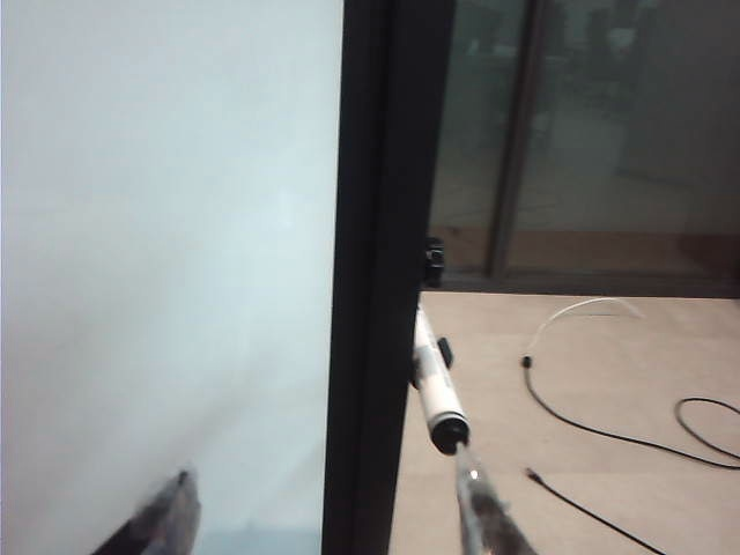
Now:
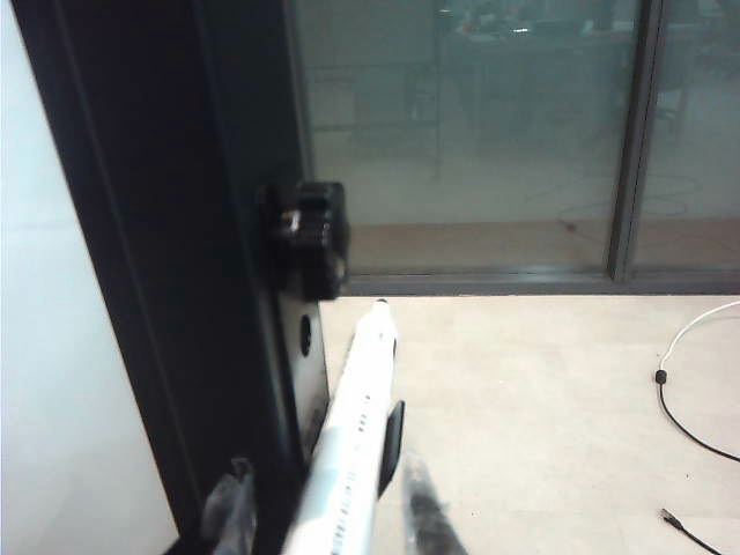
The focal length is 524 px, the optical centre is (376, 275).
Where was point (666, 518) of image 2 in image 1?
[530, 475]
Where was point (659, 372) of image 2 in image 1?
[525, 358]
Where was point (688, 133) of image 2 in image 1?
[553, 157]
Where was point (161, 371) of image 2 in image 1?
[363, 316]
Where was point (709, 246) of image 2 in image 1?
[566, 253]
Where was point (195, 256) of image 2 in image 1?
[396, 266]
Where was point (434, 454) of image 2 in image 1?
hidden
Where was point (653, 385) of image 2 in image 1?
[521, 369]
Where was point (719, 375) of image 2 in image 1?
[571, 359]
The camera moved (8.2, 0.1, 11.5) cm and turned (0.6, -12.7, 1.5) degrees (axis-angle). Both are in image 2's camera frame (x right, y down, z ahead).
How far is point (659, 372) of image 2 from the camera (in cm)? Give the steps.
In image 1: (525, 358)
Lens distortion: small
Without the rotation = (525, 358) rotated by (-0.6, 12.7, -1.5) degrees = (664, 366)
Parallax in y = 366 - 372 = -6 px, too small to triangulate
Estimated depth ≈ 144.9 cm
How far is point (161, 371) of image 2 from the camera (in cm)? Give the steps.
In image 1: (363, 316)
Lens distortion: small
Without the rotation = (363, 316) rotated by (-0.6, 12.7, -1.5) degrees = (482, 321)
Parallax in x = 482 - 161 = 321 px
Pixels from centre = 482 - 376 = 106 px
Depth = (focal length · move right - pixels from centre · move ahead) / parallax = (524 · 8.2 - 106 · 11.5) / 321 = (4296.8 - 1219) / 321 = 3077.8 / 321 = 9.6 cm
